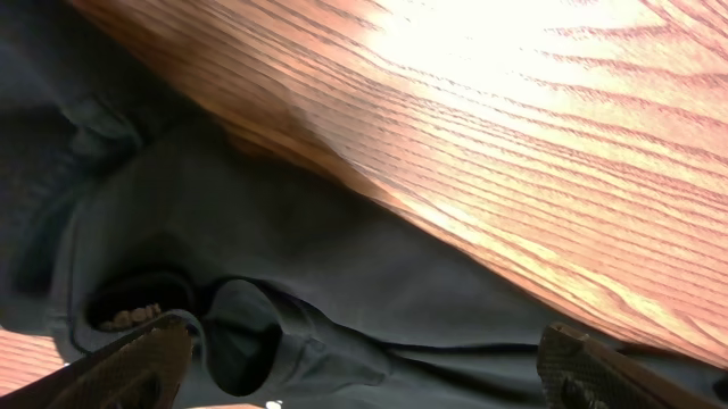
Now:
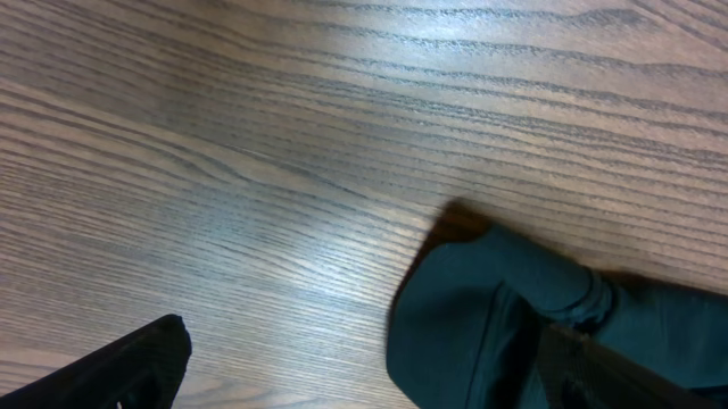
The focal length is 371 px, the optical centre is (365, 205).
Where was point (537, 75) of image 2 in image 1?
[639, 126]
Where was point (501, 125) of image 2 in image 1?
[595, 167]
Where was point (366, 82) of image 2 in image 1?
[483, 113]
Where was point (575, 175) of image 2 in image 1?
[650, 220]
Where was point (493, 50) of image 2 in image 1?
[604, 98]
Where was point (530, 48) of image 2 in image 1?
[639, 100]
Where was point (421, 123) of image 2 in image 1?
[523, 157]
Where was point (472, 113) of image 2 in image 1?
[572, 153]
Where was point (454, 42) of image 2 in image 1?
[571, 87]
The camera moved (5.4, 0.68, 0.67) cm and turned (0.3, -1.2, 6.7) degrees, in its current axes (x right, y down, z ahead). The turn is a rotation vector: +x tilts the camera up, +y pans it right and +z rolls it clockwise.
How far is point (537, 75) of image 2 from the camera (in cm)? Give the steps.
In image 1: (639, 126)
Lens distortion: small
With the camera's turn undone = (639, 126) rotated by (-0.3, 1.2, -6.7) degrees = (640, 94)
Shift in x = 640 - 537 = 103 px
Pixels from centre = 640 - 365 = 275 px
Depth = (focal length · move right - pixels from centre · move ahead) / shift = (371 · 5.4 - 275 · 0.67) / 103 = (2003.4 - 184.25) / 103 = 1819.15 / 103 = 17.7 cm
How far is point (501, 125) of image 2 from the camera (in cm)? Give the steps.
In image 1: (595, 167)
Lens distortion: small
With the camera's turn undone = (595, 167) rotated by (-0.3, 1.2, -6.7) degrees = (600, 141)
Shift in x = 600 - 501 = 99 px
Pixels from centre = 600 - 365 = 235 px
Depth = (focal length · move right - pixels from centre · move ahead) / shift = (371 · 5.4 - 235 · 0.67) / 99 = (2003.4 - 157.45) / 99 = 1845.95 / 99 = 18.6 cm
